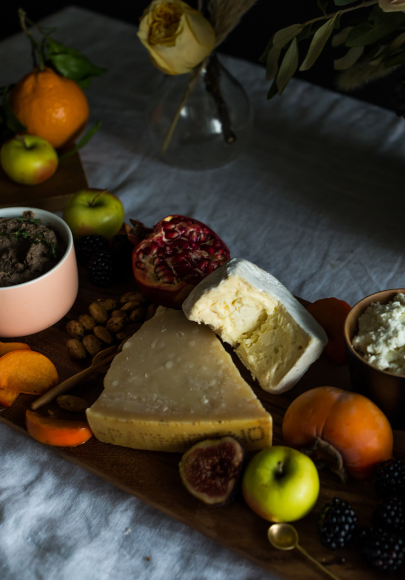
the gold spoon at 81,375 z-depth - 56.8 cm
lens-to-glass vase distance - 75.6 cm
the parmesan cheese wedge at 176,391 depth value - 52.8 cm
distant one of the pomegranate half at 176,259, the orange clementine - the orange clementine
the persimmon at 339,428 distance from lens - 50.0 cm
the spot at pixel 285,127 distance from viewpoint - 84.1 cm
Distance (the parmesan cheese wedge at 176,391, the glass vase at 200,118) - 32.5 cm
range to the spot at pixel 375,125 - 82.7 cm
